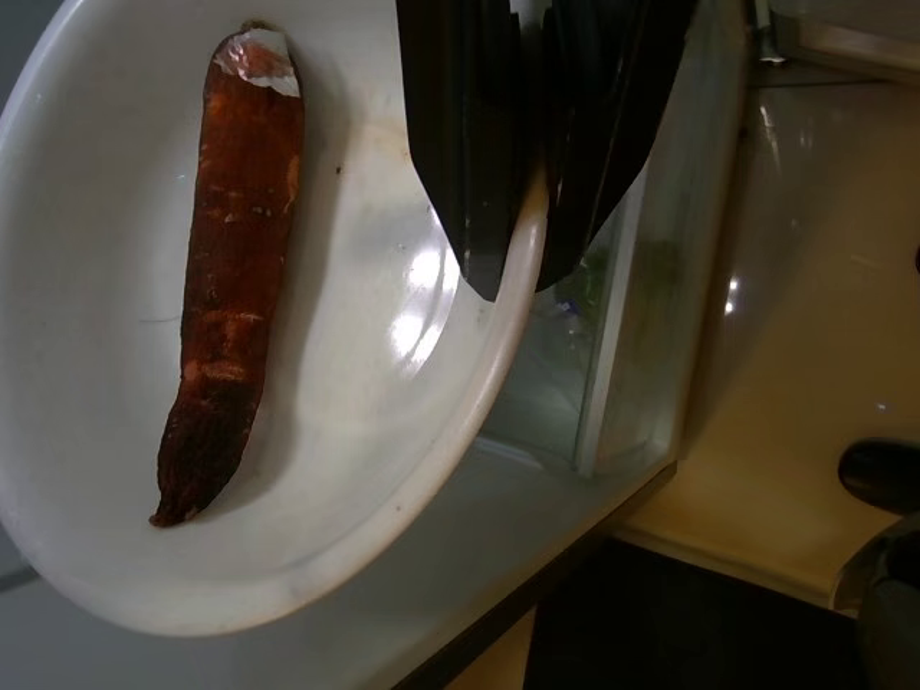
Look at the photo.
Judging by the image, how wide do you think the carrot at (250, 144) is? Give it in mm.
22 mm
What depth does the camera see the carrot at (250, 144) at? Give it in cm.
13.2 cm
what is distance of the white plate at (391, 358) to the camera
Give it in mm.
128 mm
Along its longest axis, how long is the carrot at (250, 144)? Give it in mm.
114 mm
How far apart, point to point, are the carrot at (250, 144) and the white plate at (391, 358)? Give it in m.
0.061 m
